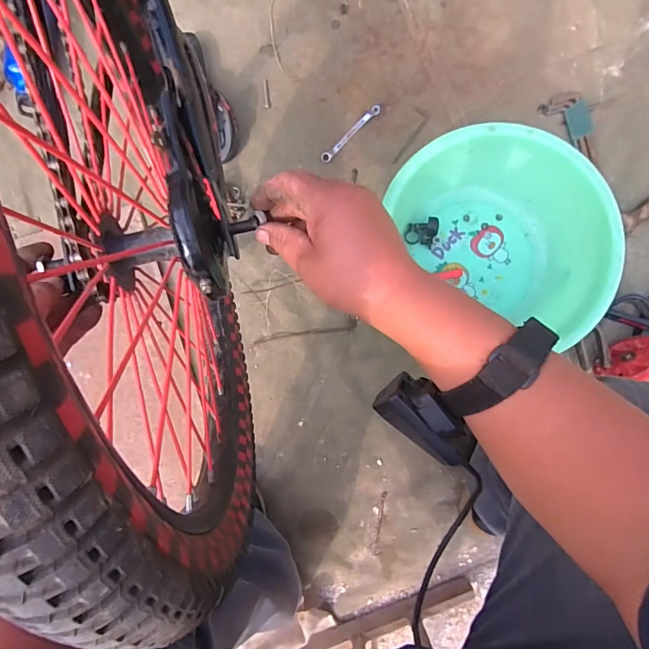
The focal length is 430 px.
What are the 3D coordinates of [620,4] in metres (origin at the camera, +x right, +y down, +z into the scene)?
(0.540, -0.584, 0.826)

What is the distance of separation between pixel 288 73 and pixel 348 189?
2.019 ft

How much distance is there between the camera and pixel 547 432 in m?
0.245

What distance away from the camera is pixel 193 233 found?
11.49 inches

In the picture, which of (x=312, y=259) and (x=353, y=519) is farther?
(x=353, y=519)

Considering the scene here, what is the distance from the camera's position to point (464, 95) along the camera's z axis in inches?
31.48

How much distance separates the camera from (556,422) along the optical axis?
244 millimetres

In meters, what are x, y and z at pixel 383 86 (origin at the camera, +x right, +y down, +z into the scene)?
(0.103, -0.423, 0.786)

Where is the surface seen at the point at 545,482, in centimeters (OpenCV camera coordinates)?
(12.5, 9.0, 24.7)

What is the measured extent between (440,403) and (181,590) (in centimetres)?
19.0

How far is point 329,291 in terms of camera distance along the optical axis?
299mm

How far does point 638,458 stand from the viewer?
0.225 meters

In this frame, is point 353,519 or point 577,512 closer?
point 577,512

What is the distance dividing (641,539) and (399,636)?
0.658 metres

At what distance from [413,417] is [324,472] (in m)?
0.474

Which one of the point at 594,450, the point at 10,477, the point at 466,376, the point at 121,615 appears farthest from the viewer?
the point at 466,376

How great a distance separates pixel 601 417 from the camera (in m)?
0.240

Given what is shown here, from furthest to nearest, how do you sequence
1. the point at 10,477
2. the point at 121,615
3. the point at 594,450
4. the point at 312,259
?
the point at 312,259
the point at 594,450
the point at 121,615
the point at 10,477

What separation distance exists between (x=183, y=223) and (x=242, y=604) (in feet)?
1.439

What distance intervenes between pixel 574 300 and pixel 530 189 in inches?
7.81

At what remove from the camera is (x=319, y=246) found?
0.290 meters

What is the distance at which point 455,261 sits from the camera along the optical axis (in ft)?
2.540
